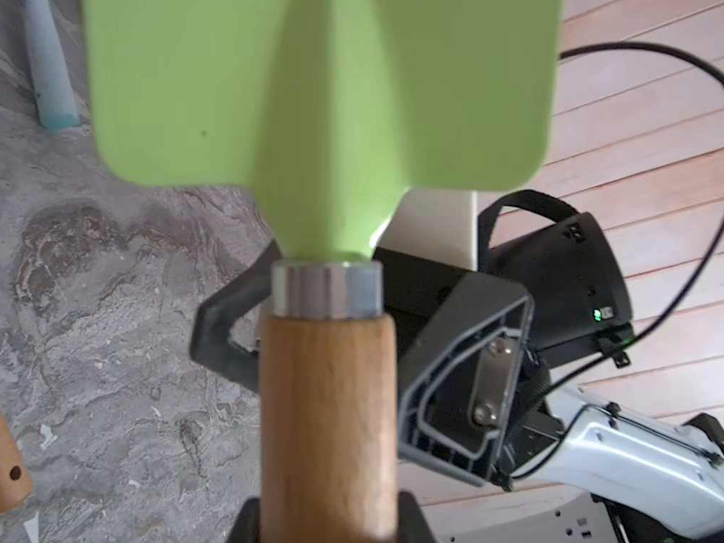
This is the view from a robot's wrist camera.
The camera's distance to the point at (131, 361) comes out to 37.4 cm.
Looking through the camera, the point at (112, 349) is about 35.7 cm away.
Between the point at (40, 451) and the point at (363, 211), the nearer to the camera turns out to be the point at (363, 211).
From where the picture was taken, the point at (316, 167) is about 7.3 cm away.
